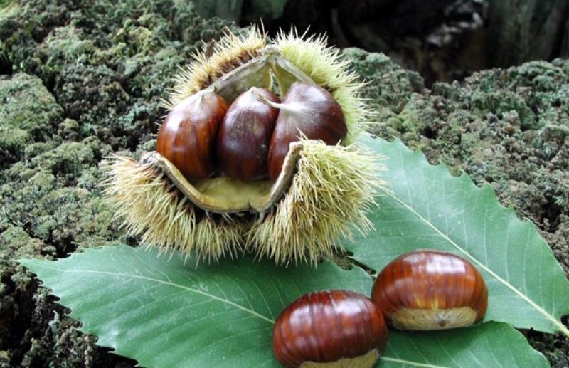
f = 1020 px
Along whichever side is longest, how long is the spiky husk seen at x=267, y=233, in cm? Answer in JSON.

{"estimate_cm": 7.2}

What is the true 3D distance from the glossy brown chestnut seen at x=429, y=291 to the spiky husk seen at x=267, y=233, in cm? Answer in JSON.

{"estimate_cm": 4.9}

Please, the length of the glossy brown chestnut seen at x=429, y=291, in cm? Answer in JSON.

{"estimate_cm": 3.1}

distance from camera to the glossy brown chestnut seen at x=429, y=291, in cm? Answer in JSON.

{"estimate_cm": 27.5}

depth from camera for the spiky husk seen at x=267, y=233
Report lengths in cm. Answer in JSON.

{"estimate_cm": 29.0}

